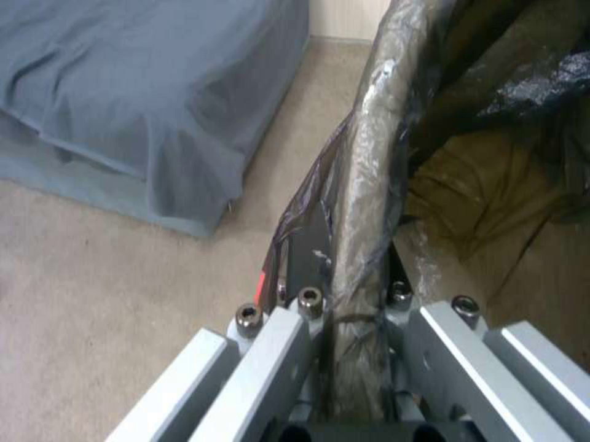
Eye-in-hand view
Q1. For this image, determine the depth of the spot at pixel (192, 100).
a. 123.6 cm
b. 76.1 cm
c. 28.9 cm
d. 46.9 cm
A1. d

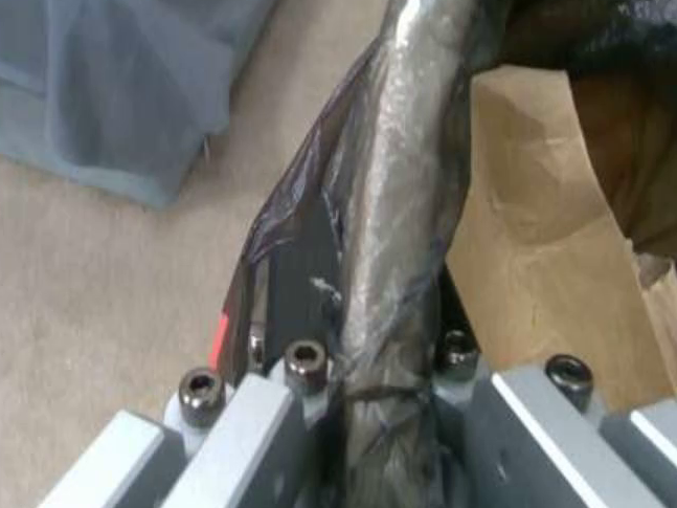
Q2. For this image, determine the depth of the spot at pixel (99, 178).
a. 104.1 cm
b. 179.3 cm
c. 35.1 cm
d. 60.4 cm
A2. d

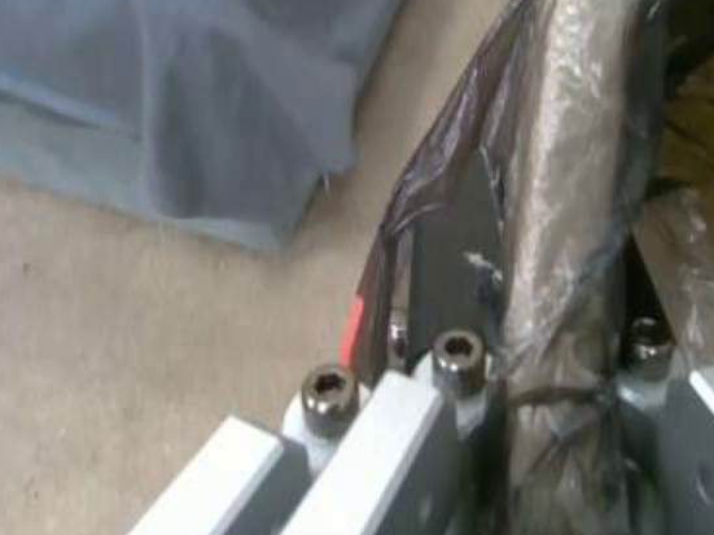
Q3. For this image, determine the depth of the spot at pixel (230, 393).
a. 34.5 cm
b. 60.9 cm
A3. b

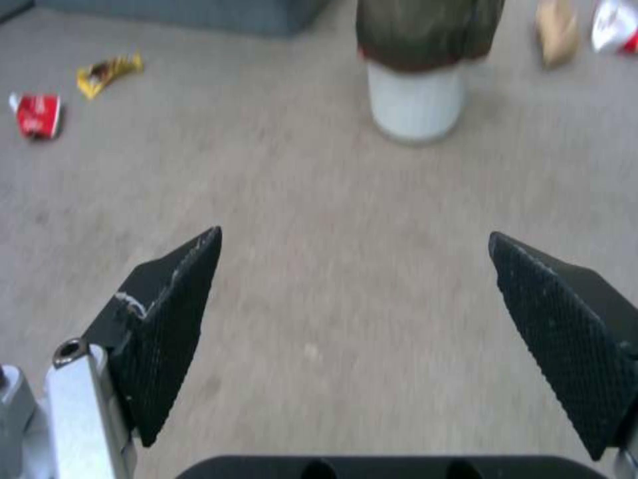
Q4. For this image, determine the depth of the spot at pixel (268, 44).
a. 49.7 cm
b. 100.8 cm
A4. b

